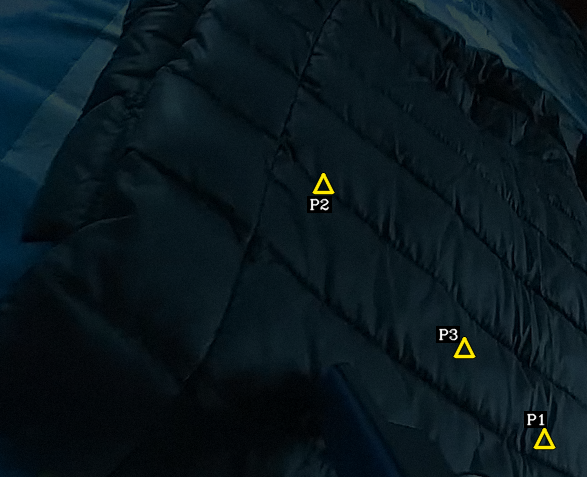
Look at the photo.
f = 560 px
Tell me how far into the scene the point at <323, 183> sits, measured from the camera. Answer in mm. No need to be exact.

165 mm

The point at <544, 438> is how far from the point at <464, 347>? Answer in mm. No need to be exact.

50 mm

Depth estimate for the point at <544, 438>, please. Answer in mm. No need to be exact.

171 mm

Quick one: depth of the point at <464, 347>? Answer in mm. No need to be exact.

166 mm

